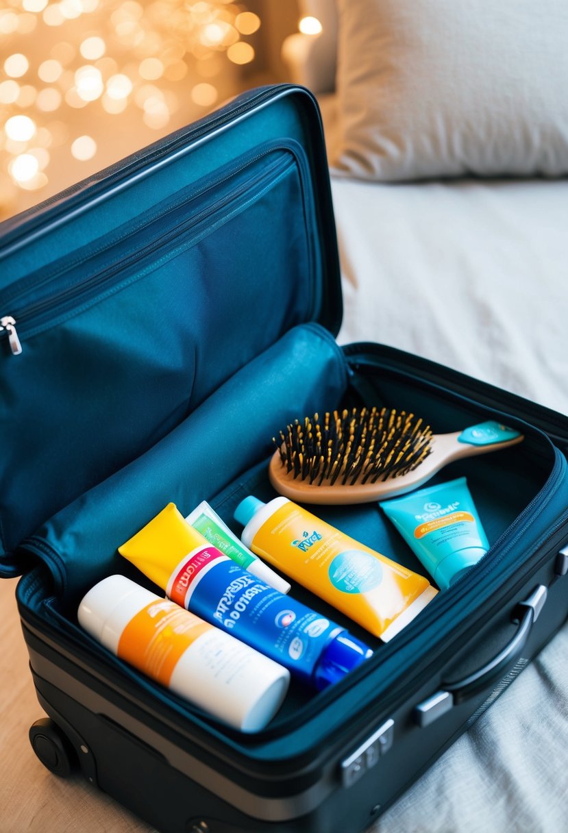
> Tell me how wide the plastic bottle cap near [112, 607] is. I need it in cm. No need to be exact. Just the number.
5
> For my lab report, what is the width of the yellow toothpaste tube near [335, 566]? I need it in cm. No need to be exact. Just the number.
5
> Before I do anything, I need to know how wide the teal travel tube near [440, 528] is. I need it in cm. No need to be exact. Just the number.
6
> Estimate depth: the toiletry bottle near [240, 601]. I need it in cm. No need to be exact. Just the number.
89
